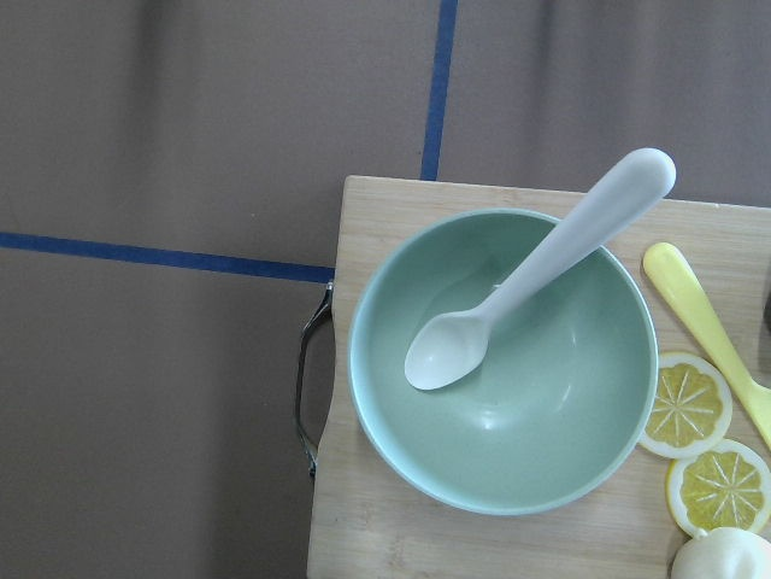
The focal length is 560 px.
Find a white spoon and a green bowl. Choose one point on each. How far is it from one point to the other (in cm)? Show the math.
White spoon: pixel (448, 349), depth ≈ 28.5 cm
Green bowl: pixel (528, 433), depth ≈ 28.2 cm
Offset across the image ≈ 5.8 cm
Depth offset = 28.5 − 28.2 = 0.3 cm
Straight-line distance = √(offset across the image² + depth offset²) = √(5.8² + 0.3²) = 5.8 cm
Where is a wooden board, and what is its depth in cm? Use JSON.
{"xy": [376, 527], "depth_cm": 32.1}
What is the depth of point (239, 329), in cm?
34.4
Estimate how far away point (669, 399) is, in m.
0.311
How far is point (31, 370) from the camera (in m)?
0.355
